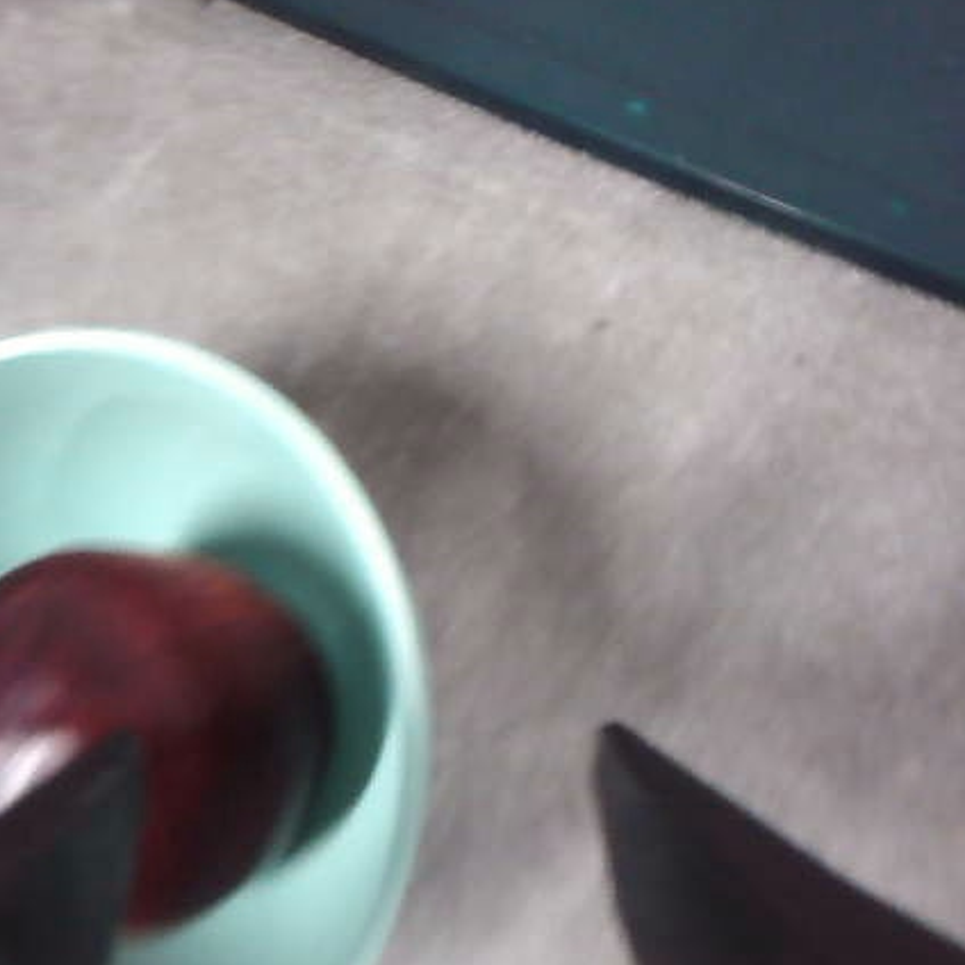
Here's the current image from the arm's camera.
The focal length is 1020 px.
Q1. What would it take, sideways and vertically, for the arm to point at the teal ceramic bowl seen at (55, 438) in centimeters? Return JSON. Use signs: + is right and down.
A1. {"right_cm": -5.5, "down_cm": -1.9}

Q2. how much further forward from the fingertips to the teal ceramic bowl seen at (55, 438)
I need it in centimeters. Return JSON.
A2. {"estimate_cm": 7.1}

